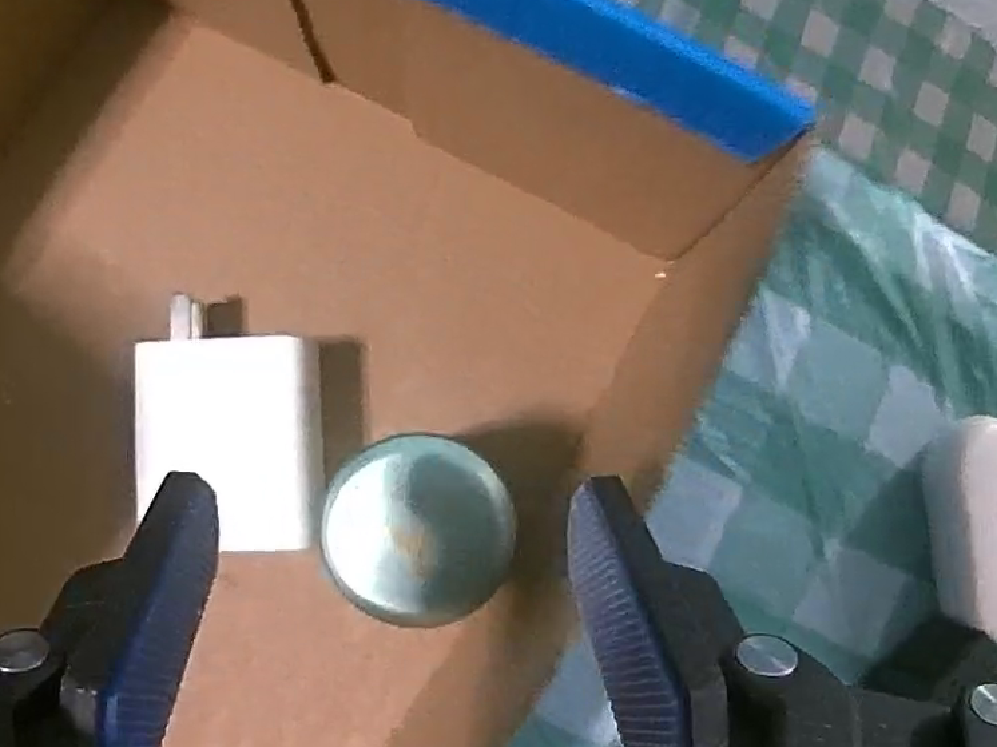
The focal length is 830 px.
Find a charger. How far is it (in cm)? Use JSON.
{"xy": [227, 410], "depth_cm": 21.8}
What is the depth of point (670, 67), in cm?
14.8
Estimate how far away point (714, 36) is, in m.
0.60
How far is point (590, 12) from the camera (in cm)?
14.7
